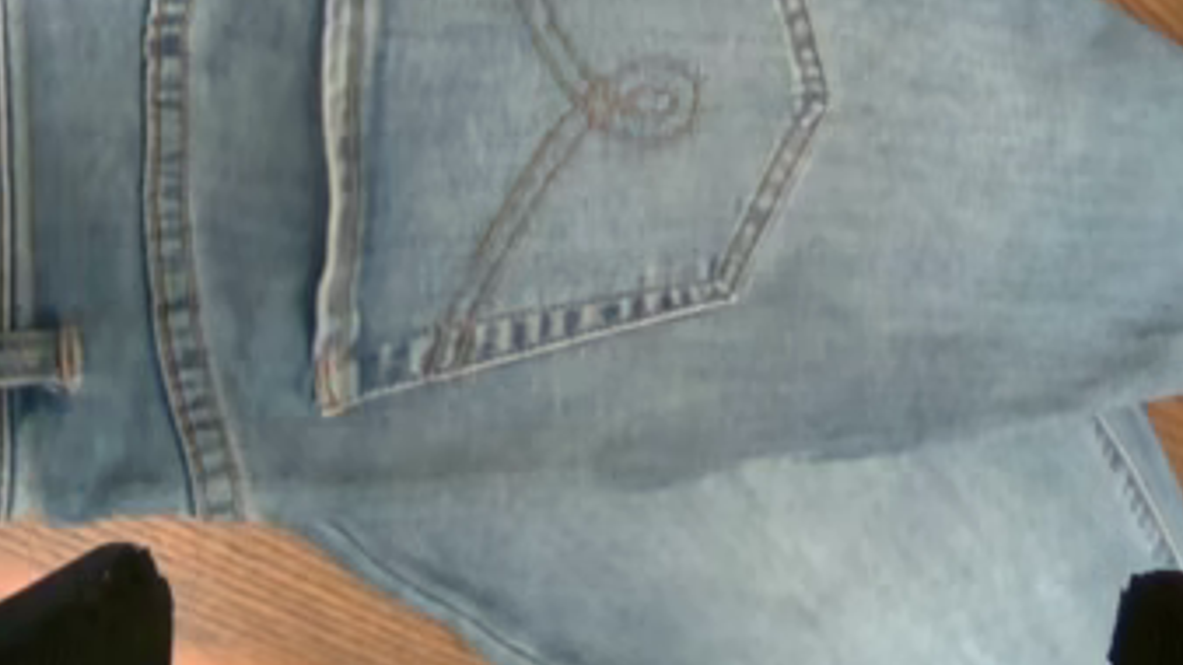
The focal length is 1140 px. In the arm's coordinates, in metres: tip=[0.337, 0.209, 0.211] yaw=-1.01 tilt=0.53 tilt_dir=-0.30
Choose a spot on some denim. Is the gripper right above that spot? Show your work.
Denim: at (491, 183)
Spot straight below the gripper: (300, 240)
Error right in the picture ~ 0.051 m
Error up in the picture ~ 0.014 m
Picture right, in the arm's axes = (cos(yaw), sin(yaw)) = (cos(-1.01), sin(-1.01)) = (0.532, -0.847)
Picture up, in the arm's axes = (-sin(yaw), cos(yaw)) = (0.847, 0.532)
Move = error right * picture right + error up * picture up = 0.051 * (0.532, -0.847) + 0.014 * (0.847, 0.532) = (0.039, -0.036) m
Target = tip + move = (0.337, 0.209) + (0.039, -0.036) = (0.376, 0.173) m
Distance to move = sqrt(0.039**2 + (-0.036)**2) = 0.053 m
Lined up (within 0.02 m)? 0.053 >= 0.02, so no
